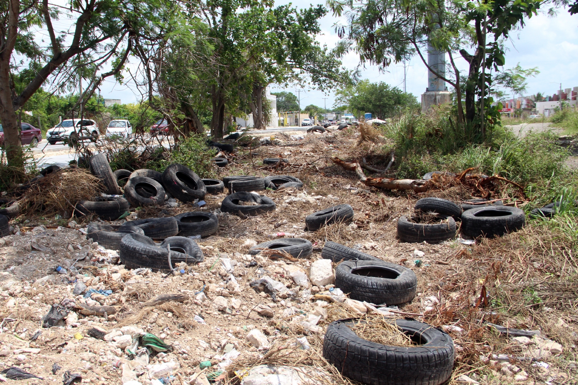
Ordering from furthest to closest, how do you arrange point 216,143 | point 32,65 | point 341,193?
1. point 216,143
2. point 32,65
3. point 341,193

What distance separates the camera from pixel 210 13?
47.8 ft

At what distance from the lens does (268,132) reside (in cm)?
2953

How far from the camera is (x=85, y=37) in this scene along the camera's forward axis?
934cm

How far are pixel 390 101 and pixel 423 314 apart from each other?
45448mm

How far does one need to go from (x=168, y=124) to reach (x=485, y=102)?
27.4ft

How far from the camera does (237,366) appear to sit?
266 centimetres

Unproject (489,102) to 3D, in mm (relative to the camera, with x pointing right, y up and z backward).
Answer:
(5226, 2357, -10055)

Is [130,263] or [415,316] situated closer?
[415,316]

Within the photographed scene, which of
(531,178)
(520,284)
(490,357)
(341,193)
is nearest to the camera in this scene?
(490,357)

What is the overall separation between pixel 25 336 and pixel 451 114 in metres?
11.1

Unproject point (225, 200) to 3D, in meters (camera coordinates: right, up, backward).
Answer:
(-1.25, -0.17, -7.57)

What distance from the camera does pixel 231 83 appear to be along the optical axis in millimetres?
16719

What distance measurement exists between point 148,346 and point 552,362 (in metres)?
3.04

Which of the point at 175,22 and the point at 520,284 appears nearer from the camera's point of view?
the point at 520,284

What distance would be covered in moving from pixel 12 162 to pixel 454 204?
853 centimetres

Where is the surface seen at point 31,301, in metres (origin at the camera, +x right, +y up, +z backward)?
(-2.32, -0.99, -3.49)

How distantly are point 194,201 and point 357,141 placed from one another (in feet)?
22.9

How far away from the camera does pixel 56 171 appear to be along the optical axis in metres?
7.54

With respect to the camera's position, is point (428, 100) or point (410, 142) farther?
point (428, 100)

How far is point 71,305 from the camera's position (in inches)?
134

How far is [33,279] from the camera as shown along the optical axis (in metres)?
4.05

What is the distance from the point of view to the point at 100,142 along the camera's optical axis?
30.8 ft
